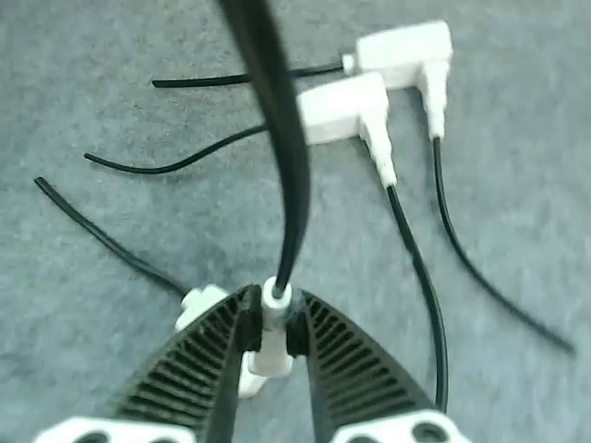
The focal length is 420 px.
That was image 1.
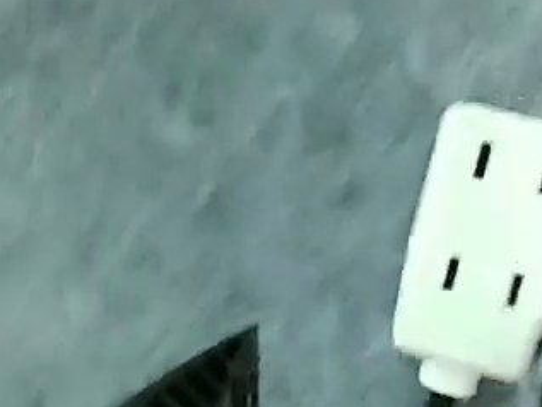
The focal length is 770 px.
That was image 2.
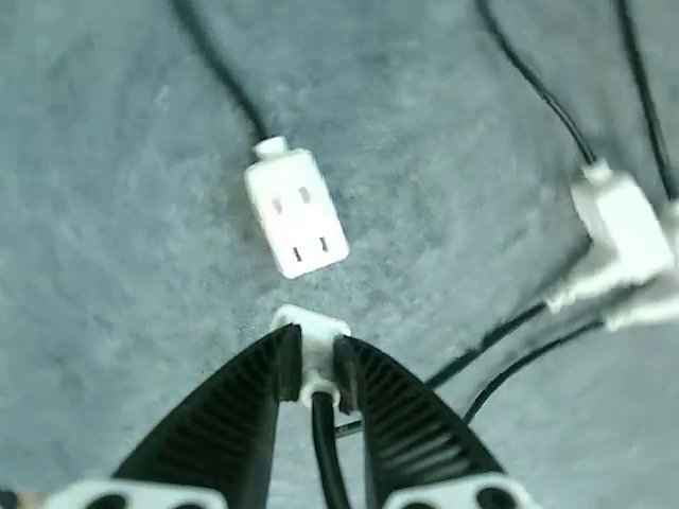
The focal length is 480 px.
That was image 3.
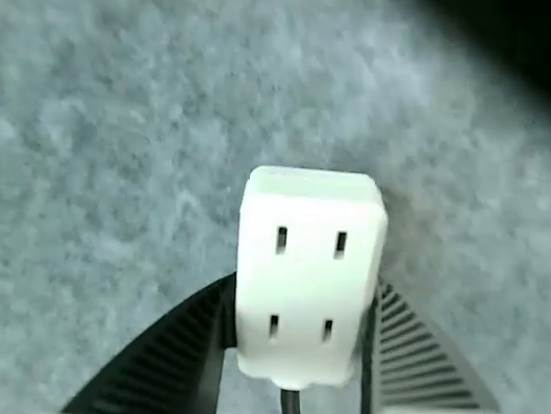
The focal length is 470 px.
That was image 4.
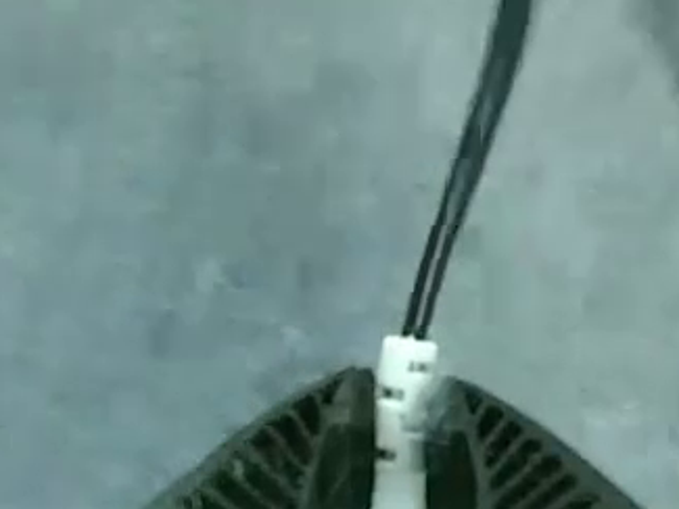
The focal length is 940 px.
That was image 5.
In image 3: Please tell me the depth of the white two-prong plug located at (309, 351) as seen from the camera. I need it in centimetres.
12.8 cm

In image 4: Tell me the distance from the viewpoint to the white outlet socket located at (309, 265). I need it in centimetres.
10.4 cm

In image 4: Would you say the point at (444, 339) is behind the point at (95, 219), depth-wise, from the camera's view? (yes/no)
No

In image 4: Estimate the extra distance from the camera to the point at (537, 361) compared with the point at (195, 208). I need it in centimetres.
2.5 cm

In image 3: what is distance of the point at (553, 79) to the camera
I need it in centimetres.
21.7 cm

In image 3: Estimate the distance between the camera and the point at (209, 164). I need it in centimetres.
20.0 cm

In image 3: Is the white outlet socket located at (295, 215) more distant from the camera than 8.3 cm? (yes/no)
Yes

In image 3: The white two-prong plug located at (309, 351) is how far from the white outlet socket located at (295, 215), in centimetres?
7.7 cm

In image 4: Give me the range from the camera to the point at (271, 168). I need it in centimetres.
10.8 cm

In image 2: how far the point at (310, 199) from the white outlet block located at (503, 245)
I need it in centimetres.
4.2 cm

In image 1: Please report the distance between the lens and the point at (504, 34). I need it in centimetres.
24.2 cm

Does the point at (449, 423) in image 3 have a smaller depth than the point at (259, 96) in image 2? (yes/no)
Yes

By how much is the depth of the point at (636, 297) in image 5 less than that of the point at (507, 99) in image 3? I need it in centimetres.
3.2 cm

